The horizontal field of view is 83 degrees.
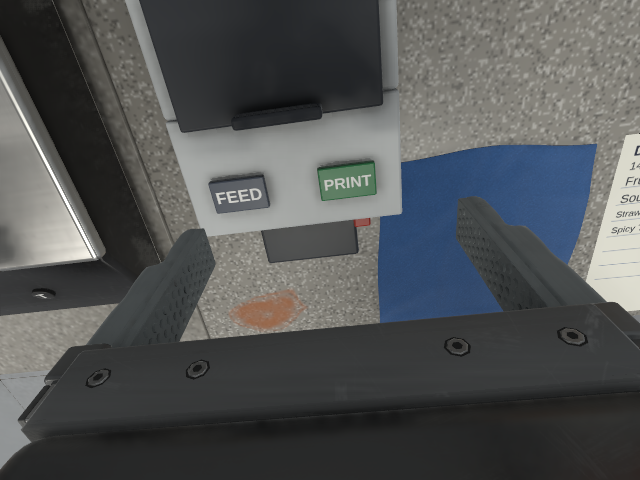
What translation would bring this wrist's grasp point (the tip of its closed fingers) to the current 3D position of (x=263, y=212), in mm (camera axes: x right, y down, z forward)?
(-43, -15, 82)

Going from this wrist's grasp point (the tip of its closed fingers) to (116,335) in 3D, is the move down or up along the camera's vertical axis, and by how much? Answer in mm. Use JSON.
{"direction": "down", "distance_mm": 30}

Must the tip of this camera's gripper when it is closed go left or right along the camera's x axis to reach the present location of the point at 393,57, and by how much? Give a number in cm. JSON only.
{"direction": "right", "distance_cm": 3.6}

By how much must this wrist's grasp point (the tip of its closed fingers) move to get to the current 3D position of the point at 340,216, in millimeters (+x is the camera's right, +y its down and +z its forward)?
(9, -13, 83)

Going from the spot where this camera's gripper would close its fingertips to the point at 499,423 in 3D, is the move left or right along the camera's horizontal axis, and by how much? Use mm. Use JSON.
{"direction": "right", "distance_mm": 22}

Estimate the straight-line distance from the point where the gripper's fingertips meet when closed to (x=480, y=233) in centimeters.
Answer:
6.2

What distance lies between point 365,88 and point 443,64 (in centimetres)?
13.4

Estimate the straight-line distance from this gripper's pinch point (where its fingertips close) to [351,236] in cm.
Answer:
14.1

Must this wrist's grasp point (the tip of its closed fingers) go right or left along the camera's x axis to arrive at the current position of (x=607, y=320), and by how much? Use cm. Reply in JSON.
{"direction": "right", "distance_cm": 5.0}

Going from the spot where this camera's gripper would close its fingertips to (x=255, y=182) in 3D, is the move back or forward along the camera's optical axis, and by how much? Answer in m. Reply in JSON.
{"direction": "forward", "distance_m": 0.066}

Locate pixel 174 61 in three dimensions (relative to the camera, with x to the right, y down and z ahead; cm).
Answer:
(-7.8, -9.6, 19.6)

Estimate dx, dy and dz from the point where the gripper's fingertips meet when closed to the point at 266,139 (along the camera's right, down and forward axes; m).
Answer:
(-0.037, -0.058, 0.058)

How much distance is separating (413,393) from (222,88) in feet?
0.63

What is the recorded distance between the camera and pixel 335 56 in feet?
0.64

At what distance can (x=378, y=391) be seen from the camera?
0.204 ft

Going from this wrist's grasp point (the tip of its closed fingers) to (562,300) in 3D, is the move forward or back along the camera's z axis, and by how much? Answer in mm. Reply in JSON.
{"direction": "back", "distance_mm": 71}

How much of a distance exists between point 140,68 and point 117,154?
8.1 centimetres

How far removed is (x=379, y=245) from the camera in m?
0.38

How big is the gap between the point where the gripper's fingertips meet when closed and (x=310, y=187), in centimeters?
8.0

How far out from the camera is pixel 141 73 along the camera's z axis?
30.0 cm
